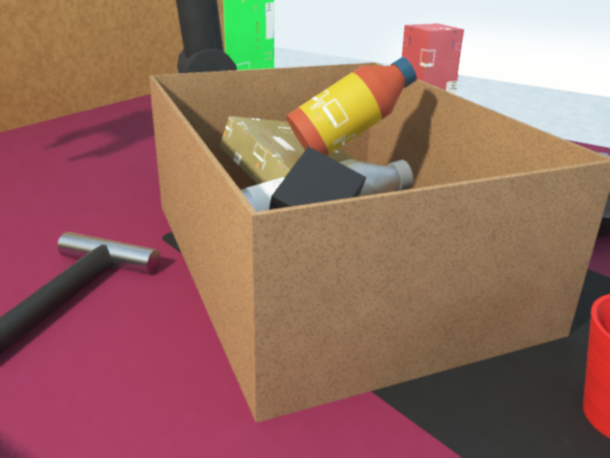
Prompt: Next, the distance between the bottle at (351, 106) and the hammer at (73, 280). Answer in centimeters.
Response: distance from the bottle at (351, 106) to the hammer at (73, 280) is roughly 32.0 cm

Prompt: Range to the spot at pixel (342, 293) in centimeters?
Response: Along the camera's viewing axis, the spot at pixel (342, 293) is 41.0 cm out.

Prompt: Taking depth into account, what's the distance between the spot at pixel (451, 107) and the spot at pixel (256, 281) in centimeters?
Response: The real-world distance between the spot at pixel (451, 107) and the spot at pixel (256, 281) is approximately 36.6 cm.

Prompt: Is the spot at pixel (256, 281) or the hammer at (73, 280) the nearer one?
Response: Of the spot at pixel (256, 281) and the hammer at (73, 280), the camera is closer to the spot at pixel (256, 281).

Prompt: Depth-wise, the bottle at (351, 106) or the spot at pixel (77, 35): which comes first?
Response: In the depth comparison of the bottle at (351, 106) and the spot at pixel (77, 35), the closer one is the bottle at (351, 106).

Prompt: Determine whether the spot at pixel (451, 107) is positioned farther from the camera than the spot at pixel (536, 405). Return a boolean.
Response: true

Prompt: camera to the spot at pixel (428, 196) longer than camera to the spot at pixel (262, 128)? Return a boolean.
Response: false

